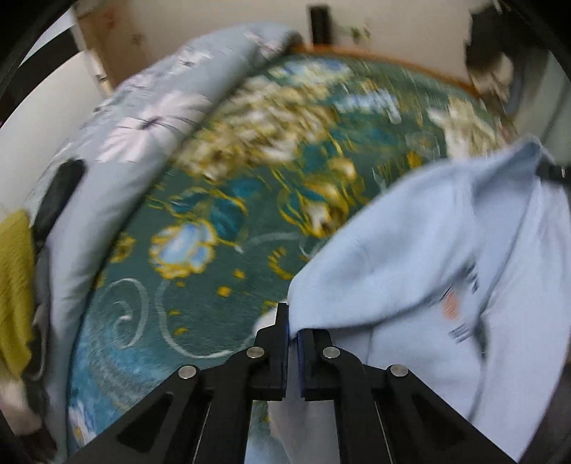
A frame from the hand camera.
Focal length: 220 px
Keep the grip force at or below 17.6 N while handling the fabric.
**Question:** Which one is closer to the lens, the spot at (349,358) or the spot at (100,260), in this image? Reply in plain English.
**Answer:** The spot at (349,358) is closest.

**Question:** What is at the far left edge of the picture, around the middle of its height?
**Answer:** It is a piece of yellow-green fabric.

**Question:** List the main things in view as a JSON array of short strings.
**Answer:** ["plain pale blue cloth", "green floral cloth", "grey-blue floral cloth", "yellow-green cloth", "black gripper fingers"]

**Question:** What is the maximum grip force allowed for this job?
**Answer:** 17.6 N

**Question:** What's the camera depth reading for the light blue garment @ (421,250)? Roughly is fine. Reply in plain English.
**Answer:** Estimated at 11 cm.

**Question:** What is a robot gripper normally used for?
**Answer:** It is used to grasp, hold and move objects.

